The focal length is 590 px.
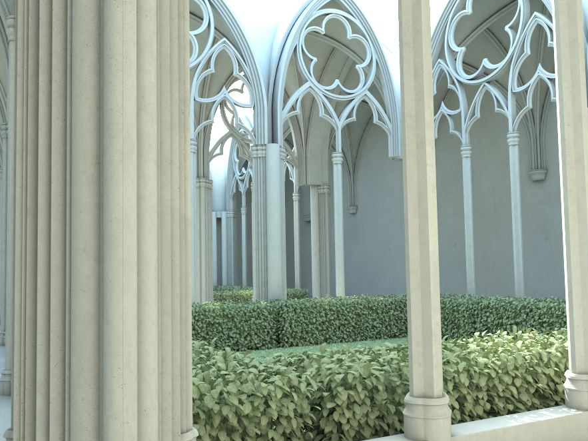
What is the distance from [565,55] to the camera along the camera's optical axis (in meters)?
3.86

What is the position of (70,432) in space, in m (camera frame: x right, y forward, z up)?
(-0.83, 2.20, -0.79)

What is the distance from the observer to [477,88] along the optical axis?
18.0m

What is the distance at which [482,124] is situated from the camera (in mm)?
17817

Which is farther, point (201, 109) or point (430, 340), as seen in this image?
point (201, 109)

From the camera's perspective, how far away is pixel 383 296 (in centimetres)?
1212

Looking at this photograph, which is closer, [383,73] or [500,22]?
[383,73]

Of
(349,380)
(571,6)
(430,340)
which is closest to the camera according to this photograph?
(430,340)

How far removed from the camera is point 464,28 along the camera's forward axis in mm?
13665

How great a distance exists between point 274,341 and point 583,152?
307 inches

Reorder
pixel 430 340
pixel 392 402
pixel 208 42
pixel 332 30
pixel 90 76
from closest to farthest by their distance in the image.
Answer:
pixel 90 76
pixel 430 340
pixel 392 402
pixel 208 42
pixel 332 30

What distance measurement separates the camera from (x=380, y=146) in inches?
887

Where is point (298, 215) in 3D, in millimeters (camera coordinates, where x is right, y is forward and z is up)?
(155, 19483, 162)

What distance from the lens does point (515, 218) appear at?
11216 mm

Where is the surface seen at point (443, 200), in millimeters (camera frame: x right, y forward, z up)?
(4890, 19254, 639)

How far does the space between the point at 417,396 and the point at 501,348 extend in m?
1.21

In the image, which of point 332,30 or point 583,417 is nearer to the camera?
point 583,417

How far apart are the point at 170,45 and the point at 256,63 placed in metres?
9.80

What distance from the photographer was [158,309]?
240cm

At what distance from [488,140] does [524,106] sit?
1.77 m

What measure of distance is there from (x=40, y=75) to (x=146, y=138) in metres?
0.47

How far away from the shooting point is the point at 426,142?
3.19 m

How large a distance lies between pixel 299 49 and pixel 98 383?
1132cm
